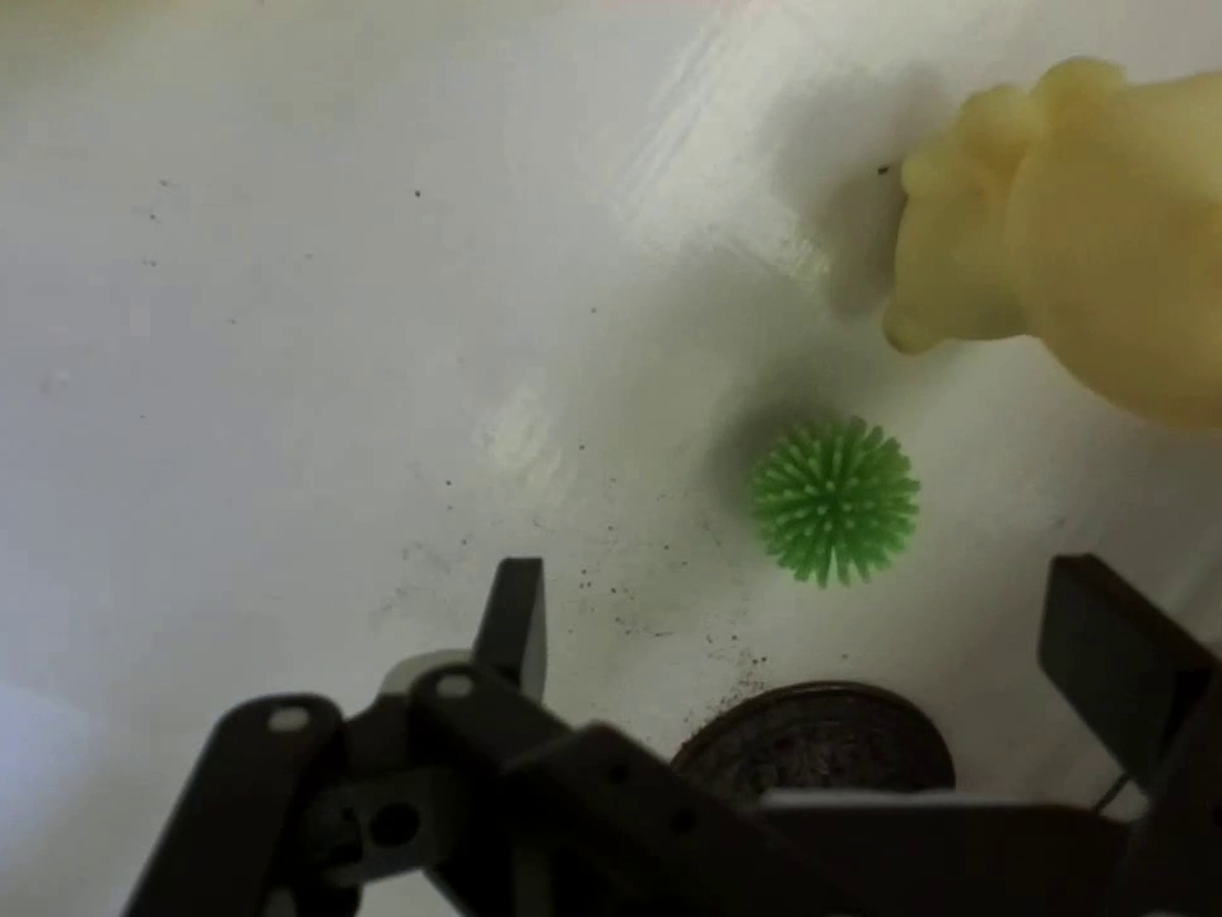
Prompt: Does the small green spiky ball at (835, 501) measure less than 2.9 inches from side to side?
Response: yes

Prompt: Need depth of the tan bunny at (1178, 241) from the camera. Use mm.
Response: Approximately 131 millimetres.

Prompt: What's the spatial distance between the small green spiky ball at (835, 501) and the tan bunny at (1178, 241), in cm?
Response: I'd say 9.3 centimetres.

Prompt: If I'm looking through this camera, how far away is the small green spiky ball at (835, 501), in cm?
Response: Maybe 21.0 centimetres.

